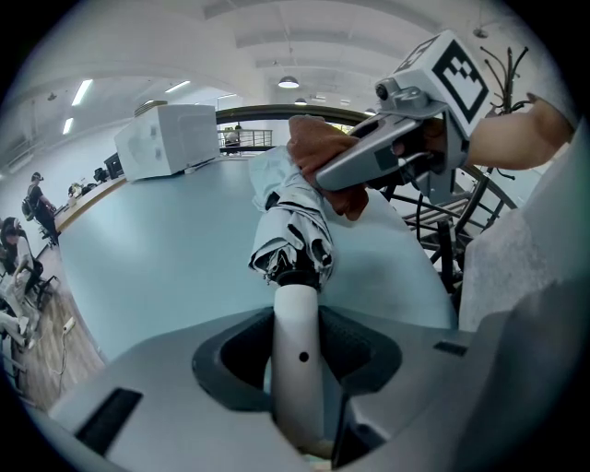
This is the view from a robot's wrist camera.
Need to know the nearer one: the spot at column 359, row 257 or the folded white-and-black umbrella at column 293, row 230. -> Out of the spot at column 359, row 257 and the folded white-and-black umbrella at column 293, row 230, closest to the camera is the folded white-and-black umbrella at column 293, row 230.
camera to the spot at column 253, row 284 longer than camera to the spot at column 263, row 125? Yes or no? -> no
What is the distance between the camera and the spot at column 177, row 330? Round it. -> The spot at column 177, row 330 has a depth from the camera of 8 cm.
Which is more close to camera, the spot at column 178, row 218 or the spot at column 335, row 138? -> In this photo, of the spot at column 178, row 218 and the spot at column 335, row 138, the one closer to the camera is the spot at column 335, row 138.
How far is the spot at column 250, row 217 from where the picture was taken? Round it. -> The depth of the spot at column 250, row 217 is 21 cm.
